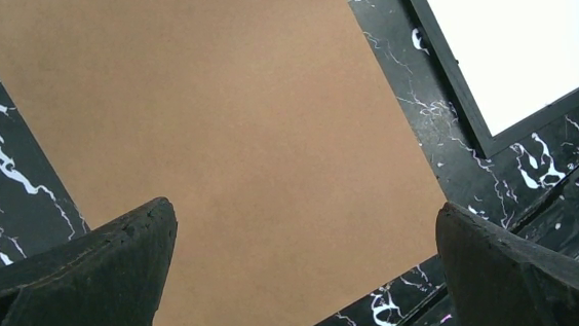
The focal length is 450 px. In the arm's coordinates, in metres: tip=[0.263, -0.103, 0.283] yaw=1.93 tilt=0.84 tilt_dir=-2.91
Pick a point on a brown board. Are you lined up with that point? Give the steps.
Brown board: at (176, 47)
Going straight down, the gripper lands at: (266, 161)
Offset right in the image ~ -0.081 m
Offset up in the image ~ 0.101 m
Image right, in the arm's axes = (cos(yaw), sin(yaw)) = (cos(1.93), sin(1.93)) = (-0.352, 0.936)
Image up, in the arm's axes = (-sin(yaw), cos(yaw)) = (-0.936, -0.352)
Move = offset right * image right + offset up * image up = -0.081 * (-0.352, 0.936) + 0.101 * (-0.936, -0.352) = (-0.066, -0.111) m
Target = tip + move = (0.263, -0.103) + (-0.066, -0.111) = (0.197, -0.214) m
Distance to move = sqrt((-0.066)**2 + (-0.111)**2) = 0.129 m
Lined up (within 0.02 m)? 0.129 >= 0.02, so no
